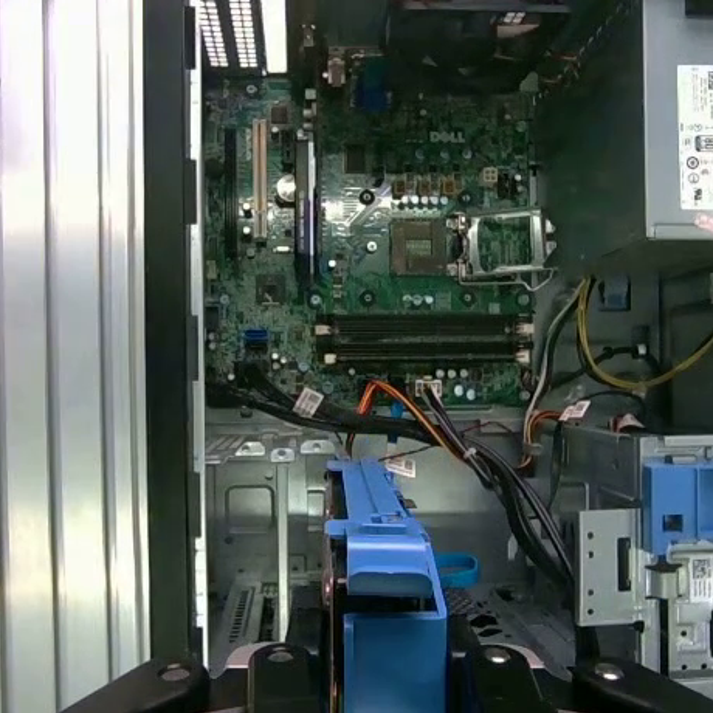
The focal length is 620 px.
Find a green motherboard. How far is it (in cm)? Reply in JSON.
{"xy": [374, 287], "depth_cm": 45.9}
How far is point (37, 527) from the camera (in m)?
0.458
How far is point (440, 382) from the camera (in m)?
0.440
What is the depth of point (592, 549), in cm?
32.0
